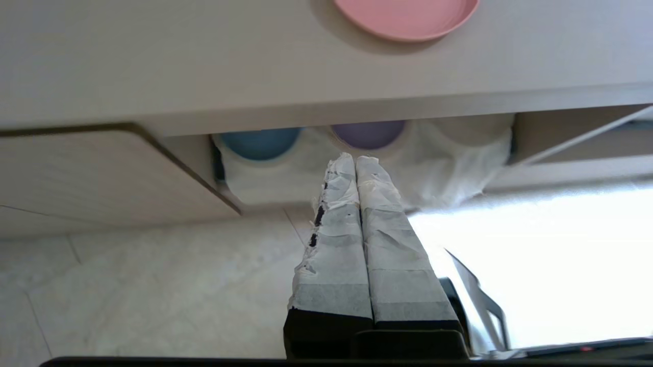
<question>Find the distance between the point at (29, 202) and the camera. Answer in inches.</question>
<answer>26.8 in</answer>
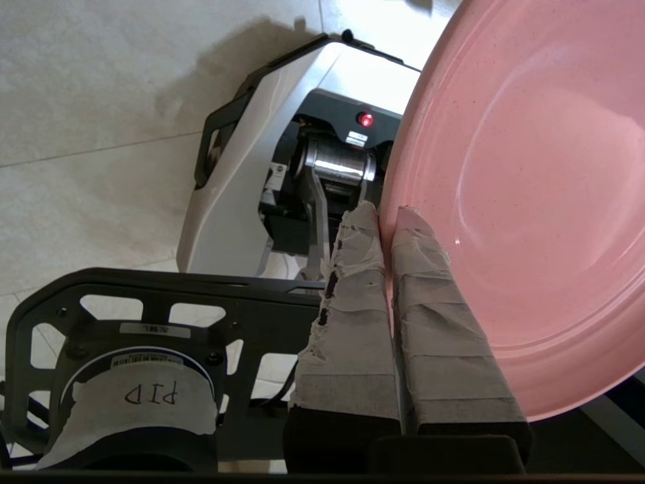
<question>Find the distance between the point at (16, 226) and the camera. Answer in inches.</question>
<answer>43.9 in</answer>
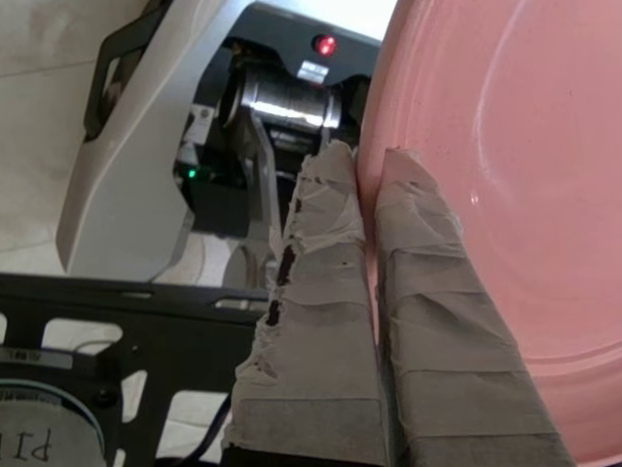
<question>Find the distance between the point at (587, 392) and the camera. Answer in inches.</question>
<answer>7.4 in</answer>
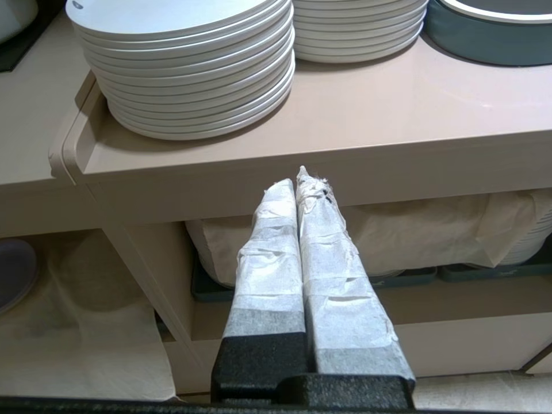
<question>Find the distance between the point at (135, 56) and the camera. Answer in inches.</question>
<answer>13.0 in</answer>
